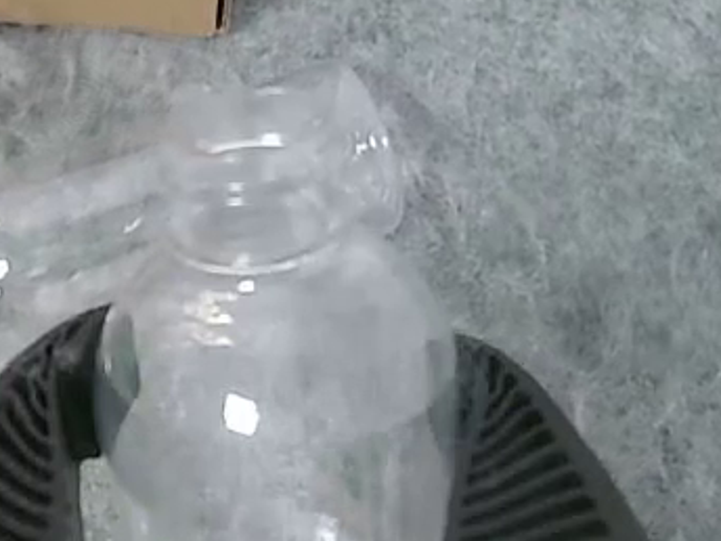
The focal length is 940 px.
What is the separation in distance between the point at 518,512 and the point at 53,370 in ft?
0.194

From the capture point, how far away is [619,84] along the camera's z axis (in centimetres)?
25.8

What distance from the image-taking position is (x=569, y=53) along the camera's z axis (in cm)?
25.8

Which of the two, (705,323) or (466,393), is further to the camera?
(705,323)

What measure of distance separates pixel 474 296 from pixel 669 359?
5.1cm

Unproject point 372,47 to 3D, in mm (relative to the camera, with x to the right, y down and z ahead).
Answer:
(3, -59, 248)

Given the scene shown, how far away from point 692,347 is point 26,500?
18.6 cm

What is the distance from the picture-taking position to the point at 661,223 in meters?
0.250

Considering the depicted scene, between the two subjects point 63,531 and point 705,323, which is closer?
point 63,531

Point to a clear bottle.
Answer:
(256, 407)

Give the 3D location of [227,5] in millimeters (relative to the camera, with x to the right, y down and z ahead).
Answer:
(-32, -65, 225)

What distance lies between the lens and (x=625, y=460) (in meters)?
0.233

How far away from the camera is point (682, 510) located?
0.763 feet

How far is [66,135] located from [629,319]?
0.482 feet

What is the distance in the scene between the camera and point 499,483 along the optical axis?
10.4 centimetres

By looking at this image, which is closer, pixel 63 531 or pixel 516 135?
pixel 63 531

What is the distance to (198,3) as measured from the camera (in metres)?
0.220

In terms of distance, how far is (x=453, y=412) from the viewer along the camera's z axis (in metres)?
0.119
